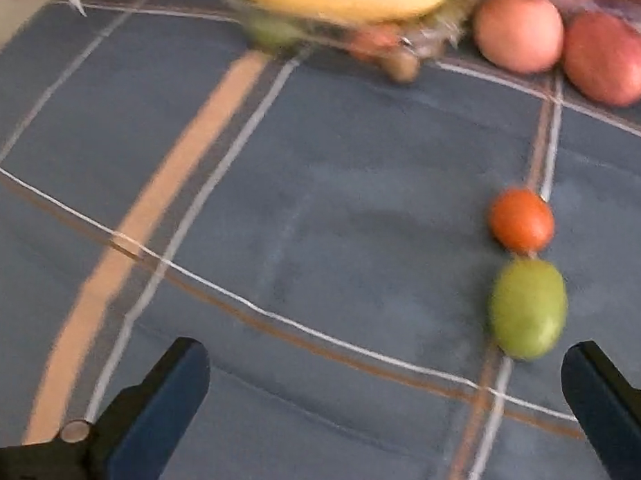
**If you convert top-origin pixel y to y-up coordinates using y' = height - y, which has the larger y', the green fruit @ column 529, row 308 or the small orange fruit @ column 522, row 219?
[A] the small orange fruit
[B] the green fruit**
[A]

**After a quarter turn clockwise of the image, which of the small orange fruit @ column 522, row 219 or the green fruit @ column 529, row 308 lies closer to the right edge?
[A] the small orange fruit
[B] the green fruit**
[A]

